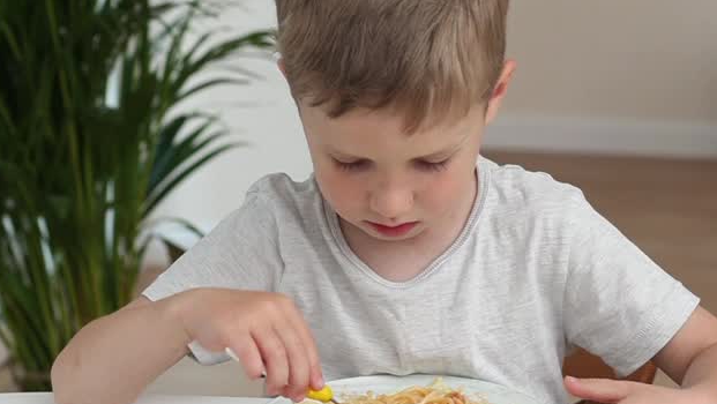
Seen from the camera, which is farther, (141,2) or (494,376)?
(141,2)

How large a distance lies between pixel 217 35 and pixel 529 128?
225 centimetres

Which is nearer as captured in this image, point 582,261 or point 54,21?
point 582,261

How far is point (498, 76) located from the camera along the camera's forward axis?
53.5 inches

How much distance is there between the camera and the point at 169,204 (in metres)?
4.46

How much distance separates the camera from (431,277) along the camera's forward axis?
1.50 meters

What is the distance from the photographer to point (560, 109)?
5.83m

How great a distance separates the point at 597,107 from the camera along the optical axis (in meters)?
5.80

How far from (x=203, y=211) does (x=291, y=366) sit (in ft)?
9.80

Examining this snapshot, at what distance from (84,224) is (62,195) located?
2.2 inches

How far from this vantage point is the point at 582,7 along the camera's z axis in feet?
18.8

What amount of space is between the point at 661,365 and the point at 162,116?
1.24 m

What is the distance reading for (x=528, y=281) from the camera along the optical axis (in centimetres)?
151

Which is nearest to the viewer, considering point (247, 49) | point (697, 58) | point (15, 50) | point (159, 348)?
point (159, 348)

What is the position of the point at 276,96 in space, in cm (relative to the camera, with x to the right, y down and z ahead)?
(-20, -25, 390)

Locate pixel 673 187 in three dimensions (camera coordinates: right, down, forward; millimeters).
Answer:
(1014, -47, 5273)

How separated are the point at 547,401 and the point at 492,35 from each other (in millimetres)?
414

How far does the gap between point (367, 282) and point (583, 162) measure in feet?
13.9

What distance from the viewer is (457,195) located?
4.47ft

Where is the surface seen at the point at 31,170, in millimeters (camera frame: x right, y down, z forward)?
(-484, -47, 2428)

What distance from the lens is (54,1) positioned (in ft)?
7.77

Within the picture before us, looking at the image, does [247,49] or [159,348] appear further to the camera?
[247,49]

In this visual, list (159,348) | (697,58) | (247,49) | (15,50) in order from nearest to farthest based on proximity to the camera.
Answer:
(159,348)
(15,50)
(247,49)
(697,58)
